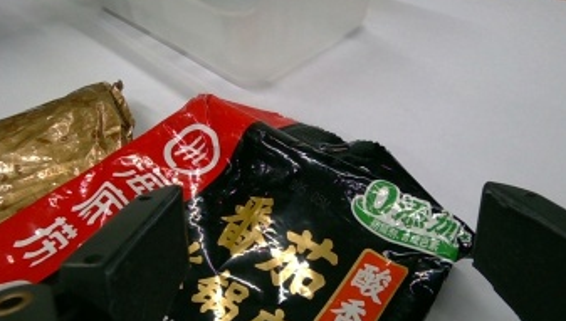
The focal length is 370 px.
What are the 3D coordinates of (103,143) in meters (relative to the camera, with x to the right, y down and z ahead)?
(-0.084, -0.008, 0.175)

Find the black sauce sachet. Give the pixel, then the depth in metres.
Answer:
(304, 269), 0.122 metres

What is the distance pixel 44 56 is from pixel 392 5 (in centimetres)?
28.2

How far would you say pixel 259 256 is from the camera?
12.8 centimetres

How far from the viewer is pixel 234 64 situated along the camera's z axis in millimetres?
229

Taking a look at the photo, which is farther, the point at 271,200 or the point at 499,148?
the point at 499,148

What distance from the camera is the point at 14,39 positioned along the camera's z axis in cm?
30.8

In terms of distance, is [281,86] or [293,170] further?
[281,86]

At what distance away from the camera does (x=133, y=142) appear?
0.553 feet

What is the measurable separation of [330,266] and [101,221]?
8.4 centimetres

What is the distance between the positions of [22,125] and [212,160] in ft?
0.32

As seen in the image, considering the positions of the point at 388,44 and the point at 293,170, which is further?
the point at 388,44

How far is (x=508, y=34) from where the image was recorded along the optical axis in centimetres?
27.5

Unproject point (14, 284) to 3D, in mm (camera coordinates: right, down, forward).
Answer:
(-87, 40, 120)

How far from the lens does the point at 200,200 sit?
0.15 m

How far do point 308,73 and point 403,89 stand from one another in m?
0.06

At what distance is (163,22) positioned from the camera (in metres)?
0.26

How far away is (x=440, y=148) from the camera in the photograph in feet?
0.65
